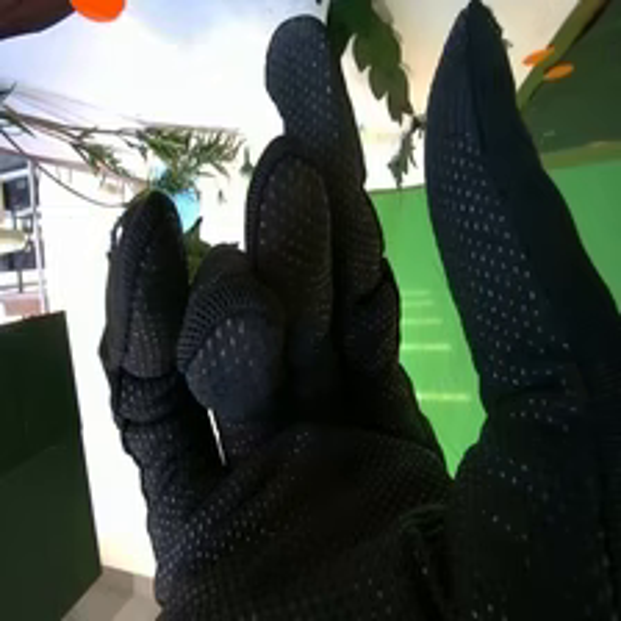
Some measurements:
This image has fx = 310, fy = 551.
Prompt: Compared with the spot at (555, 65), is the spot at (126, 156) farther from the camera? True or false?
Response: true

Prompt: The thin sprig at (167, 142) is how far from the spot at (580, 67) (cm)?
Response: That's roughly 21.7 cm.

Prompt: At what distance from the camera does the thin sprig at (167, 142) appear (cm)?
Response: 17.2 cm.

